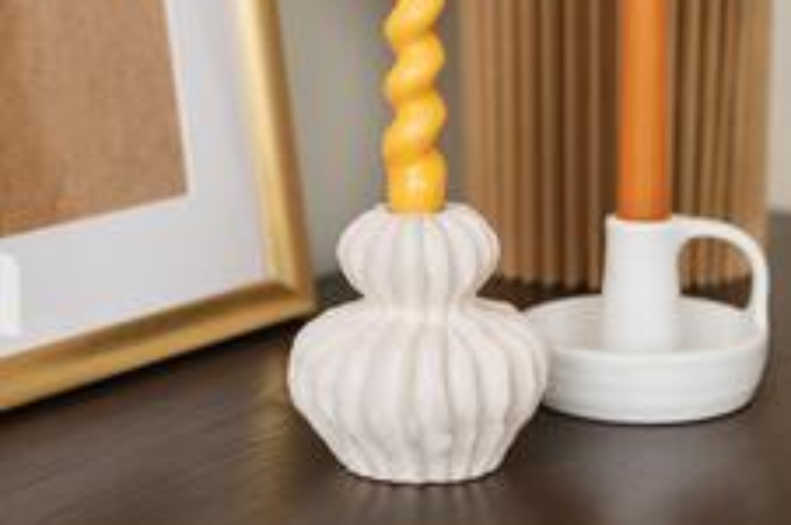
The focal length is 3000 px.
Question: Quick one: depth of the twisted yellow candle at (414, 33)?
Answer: 108.3 cm

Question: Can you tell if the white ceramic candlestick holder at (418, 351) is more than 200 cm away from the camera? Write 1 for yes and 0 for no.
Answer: 0

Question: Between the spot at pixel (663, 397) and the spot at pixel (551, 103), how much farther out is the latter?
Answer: 18.1 cm

